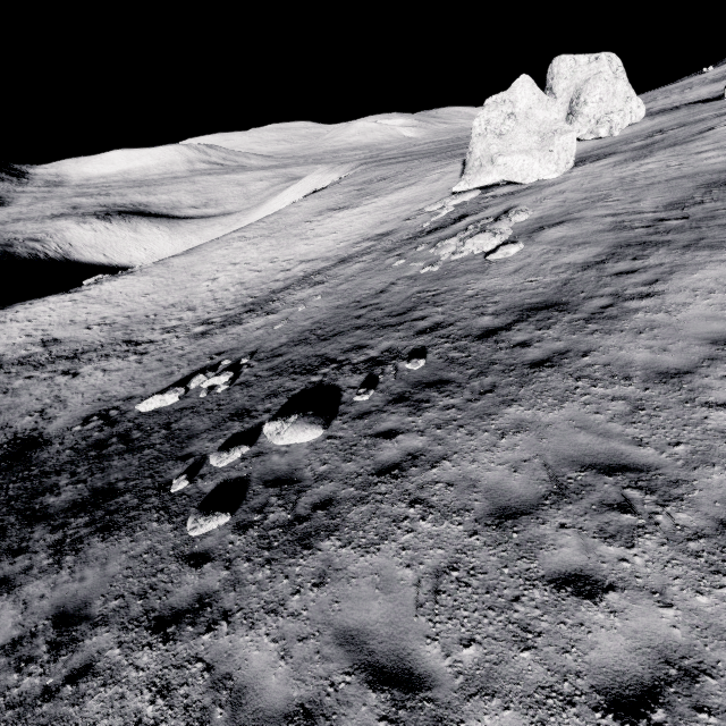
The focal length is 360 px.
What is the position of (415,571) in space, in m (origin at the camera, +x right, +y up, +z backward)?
(0.72, -2.84, -4.95)

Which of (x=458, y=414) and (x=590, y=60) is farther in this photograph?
(x=590, y=60)

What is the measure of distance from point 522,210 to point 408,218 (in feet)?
40.8

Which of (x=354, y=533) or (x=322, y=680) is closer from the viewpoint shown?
(x=322, y=680)

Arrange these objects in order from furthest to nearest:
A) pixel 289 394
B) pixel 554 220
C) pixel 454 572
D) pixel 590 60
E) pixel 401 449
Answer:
1. pixel 590 60
2. pixel 554 220
3. pixel 289 394
4. pixel 401 449
5. pixel 454 572

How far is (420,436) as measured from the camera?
7.30m

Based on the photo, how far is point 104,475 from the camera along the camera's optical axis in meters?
10.8

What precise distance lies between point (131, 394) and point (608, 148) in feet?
109

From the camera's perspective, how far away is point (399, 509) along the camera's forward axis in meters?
5.88

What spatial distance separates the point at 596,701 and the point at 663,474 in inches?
120

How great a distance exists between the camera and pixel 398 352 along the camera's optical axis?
36.0ft

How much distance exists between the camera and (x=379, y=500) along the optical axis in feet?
20.3

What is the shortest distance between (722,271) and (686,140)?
17538 millimetres

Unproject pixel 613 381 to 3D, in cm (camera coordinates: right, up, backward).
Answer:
(470, -35, -682)

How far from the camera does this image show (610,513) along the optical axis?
4797 mm

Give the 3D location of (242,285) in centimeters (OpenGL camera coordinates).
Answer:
(-1044, 672, -3138)

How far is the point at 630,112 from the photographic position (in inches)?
1118

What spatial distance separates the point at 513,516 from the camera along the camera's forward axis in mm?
5176

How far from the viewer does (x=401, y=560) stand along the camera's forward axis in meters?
5.14

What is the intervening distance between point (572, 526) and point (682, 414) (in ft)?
9.26

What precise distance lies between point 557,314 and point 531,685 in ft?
26.8

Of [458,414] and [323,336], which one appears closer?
[458,414]

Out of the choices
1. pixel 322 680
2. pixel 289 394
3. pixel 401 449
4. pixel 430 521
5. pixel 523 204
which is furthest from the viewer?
pixel 523 204
